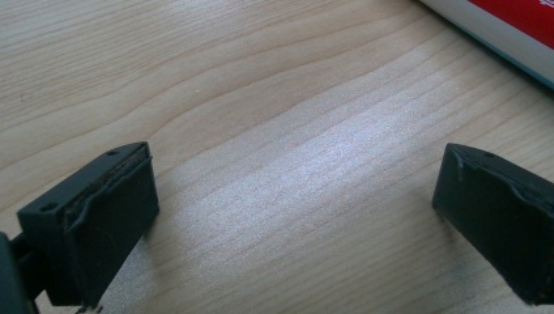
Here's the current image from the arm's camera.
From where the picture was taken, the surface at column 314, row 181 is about 0.102m away.
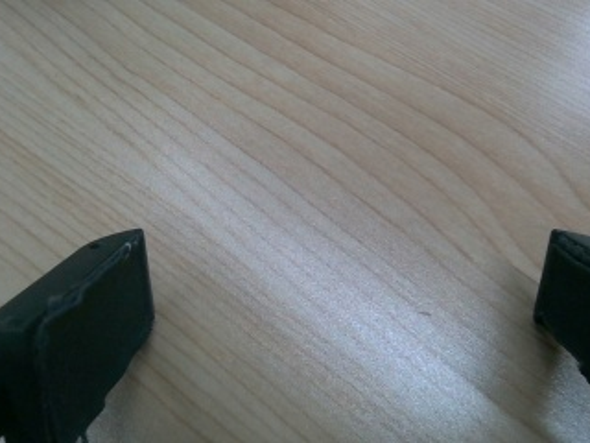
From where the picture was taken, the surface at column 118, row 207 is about 0.113m away.
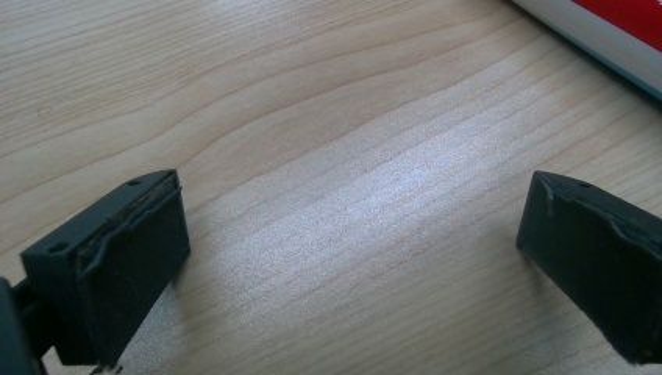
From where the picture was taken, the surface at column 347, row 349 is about 0.089m away.
